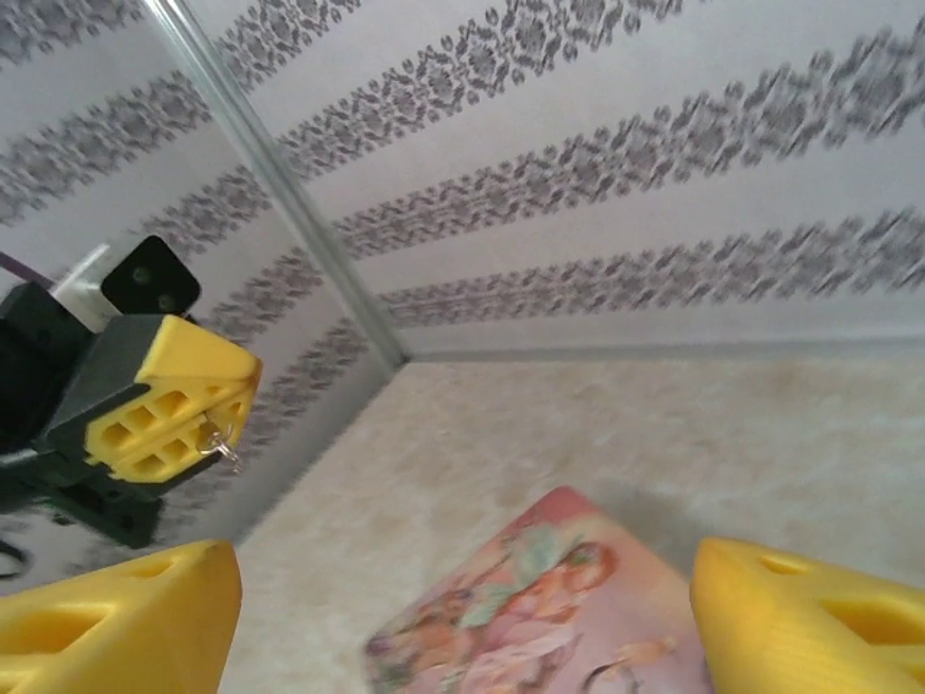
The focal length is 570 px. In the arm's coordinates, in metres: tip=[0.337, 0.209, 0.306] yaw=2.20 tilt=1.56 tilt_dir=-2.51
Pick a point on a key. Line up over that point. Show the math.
Key: pixel (226, 451)
Going straight down, the gripper lands: below the image
Error right in the image ~ -0.111 m
Error up in the image ~ 0.116 m
Image right, in the arm's axes = (cos(yaw), sin(yaw)) = (cos(2.20), sin(2.20)) = (-0.589, 0.808)
Image up, in the arm's axes = (-sin(yaw), cos(yaw)) = (-0.808, -0.589)
Move = error right * image right + error up * image up = -0.111 * (-0.589, 0.808) + 0.116 * (-0.808, -0.589) = (-0.028, -0.158) m
New position = tip + move = (0.337, 0.209) + (-0.028, -0.158) = (0.309, 0.051) m
Length of the move = sqrt((-0.028)**2 + (-0.158)**2) = 0.160 m
Already lined up (within 0.02 m)? 0.160 >= 0.02, so no
